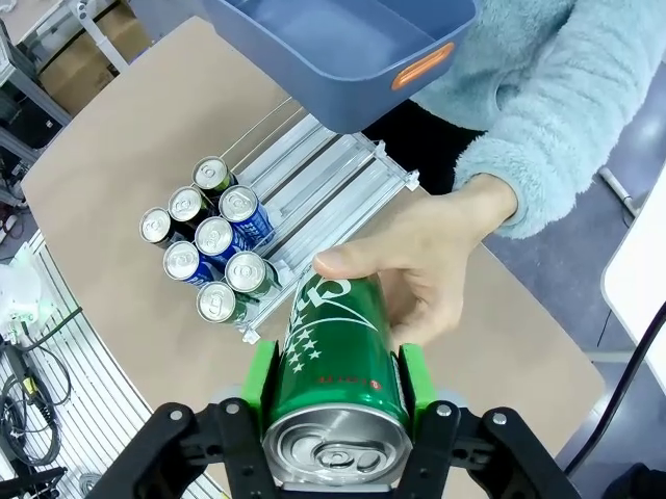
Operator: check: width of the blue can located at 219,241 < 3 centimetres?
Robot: no
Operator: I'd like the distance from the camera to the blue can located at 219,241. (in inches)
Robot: about 18 inches
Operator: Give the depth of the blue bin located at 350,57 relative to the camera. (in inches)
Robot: about 15 inches
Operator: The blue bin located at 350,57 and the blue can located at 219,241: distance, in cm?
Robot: about 28 centimetres
